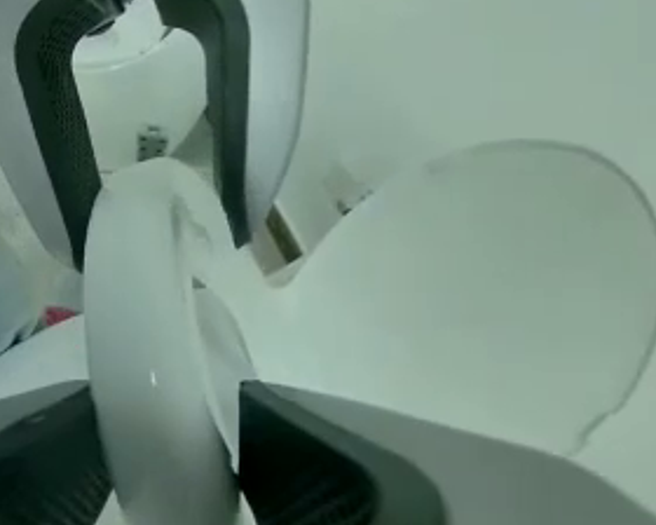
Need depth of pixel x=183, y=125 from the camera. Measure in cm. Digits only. 71.4
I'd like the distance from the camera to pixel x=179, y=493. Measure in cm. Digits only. 7.5
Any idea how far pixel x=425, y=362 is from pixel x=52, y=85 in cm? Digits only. 41.4
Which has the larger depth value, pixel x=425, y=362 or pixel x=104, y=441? pixel x=425, y=362
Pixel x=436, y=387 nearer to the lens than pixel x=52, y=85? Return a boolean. False
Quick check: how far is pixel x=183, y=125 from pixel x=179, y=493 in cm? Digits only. 78.9
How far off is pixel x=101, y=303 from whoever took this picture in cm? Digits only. 8.1
